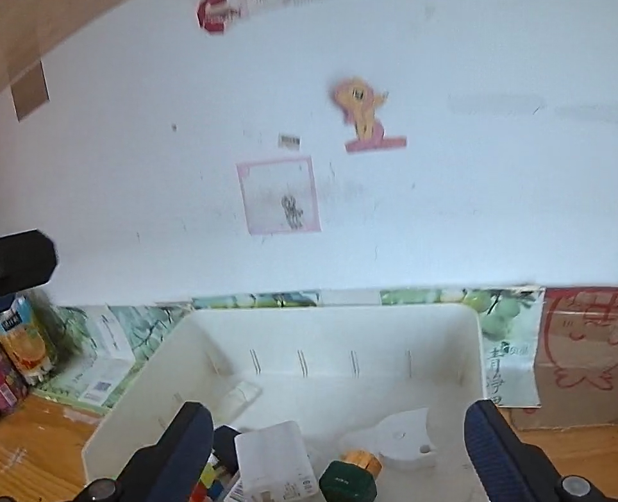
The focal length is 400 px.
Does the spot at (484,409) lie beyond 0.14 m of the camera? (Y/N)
N
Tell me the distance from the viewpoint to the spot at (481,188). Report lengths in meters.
0.303
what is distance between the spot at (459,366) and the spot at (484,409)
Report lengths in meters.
0.294
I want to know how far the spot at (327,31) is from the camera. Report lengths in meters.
0.283
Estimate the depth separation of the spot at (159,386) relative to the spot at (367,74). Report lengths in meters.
0.077
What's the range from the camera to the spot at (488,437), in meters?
0.086
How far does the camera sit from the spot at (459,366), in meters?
0.362
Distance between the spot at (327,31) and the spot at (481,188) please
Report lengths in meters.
0.179
